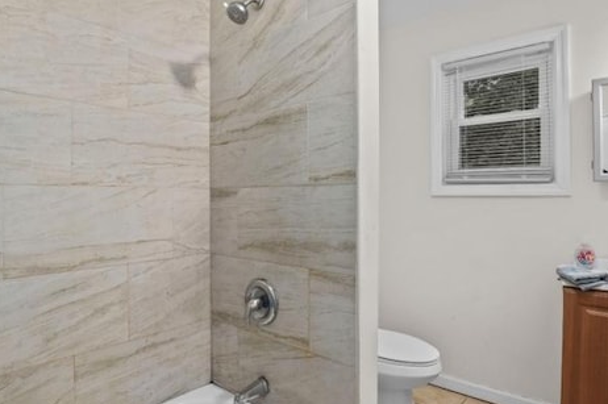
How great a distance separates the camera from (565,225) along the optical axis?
2121 millimetres

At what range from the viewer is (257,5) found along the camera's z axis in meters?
1.43

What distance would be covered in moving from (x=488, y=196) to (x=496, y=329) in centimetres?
82

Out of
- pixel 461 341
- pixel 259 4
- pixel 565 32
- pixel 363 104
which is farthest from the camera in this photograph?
pixel 461 341

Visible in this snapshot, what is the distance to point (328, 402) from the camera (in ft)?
4.13

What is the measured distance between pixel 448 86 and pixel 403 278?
1377 millimetres

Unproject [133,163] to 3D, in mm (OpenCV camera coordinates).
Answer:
(-643, -145, 1400)

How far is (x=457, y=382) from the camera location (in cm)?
249

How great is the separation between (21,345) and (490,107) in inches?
104

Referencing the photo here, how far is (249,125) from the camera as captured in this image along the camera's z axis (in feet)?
4.90

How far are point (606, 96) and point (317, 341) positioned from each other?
198cm

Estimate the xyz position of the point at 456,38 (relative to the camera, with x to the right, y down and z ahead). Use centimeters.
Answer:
(101, -109, 247)

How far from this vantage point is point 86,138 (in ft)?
4.20

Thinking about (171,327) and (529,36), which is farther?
(529,36)

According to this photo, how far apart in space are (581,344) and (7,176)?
2.36 meters

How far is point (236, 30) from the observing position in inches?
60.6

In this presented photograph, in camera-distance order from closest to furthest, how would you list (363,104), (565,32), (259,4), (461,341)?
(363,104) → (259,4) → (565,32) → (461,341)

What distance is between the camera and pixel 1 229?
1.11 m

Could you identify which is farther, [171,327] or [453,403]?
[453,403]

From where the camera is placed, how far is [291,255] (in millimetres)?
1352

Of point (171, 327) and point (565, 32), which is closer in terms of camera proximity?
point (171, 327)

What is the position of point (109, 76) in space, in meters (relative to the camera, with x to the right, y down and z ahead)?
(-0.70, -0.45, 1.33)

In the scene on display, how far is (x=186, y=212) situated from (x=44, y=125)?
59cm
